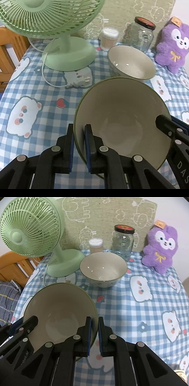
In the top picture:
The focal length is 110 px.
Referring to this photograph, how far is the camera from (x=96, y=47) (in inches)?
15.03

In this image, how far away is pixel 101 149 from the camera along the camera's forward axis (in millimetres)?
77

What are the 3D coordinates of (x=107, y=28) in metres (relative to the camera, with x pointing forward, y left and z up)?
(0.329, -0.049, 0.220)

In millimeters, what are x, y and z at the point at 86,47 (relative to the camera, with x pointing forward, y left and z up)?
(338, 23, 151)

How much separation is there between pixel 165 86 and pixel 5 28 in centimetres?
62.0

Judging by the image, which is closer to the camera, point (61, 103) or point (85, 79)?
point (61, 103)

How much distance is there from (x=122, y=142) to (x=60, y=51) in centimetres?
29.3

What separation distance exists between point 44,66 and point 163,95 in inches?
14.56

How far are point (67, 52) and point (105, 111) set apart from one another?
23.8 centimetres

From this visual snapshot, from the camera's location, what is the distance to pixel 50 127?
0.696 ft

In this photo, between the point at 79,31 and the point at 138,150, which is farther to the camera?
the point at 79,31

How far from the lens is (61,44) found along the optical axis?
299 millimetres

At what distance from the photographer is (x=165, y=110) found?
131 mm

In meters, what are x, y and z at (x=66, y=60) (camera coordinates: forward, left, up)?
(0.298, 0.078, 0.096)

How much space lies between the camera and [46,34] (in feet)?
0.631

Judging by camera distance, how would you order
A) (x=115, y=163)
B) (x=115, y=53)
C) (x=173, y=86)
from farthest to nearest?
(x=173, y=86) → (x=115, y=53) → (x=115, y=163)

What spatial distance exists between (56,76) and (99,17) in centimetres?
26.4

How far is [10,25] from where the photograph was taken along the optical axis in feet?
0.471

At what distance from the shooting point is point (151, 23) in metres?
0.278

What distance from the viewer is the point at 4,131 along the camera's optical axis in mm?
183

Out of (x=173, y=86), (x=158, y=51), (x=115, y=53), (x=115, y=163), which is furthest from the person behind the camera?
(x=158, y=51)

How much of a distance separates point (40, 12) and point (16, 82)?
0.704 ft

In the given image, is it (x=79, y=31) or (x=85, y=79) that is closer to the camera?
(x=85, y=79)
